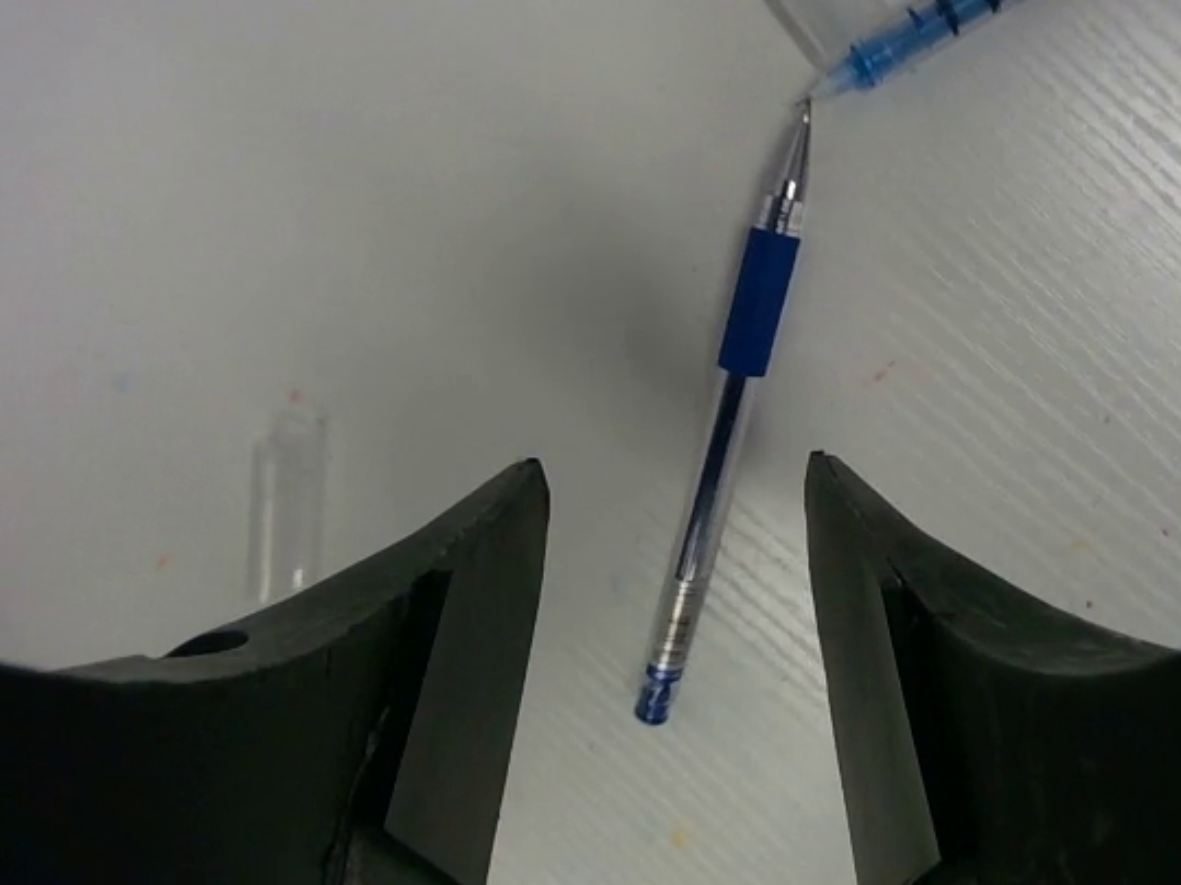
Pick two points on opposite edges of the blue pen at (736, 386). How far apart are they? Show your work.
Actual span ≈ 13.8 cm
Edges: (652, 724), (808, 102)
Span in pixels = sqrt((808 - 652)^2 + (724 - 102)^2) = 641 px
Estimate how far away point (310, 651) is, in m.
0.069
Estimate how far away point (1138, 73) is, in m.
0.156
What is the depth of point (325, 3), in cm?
18.2
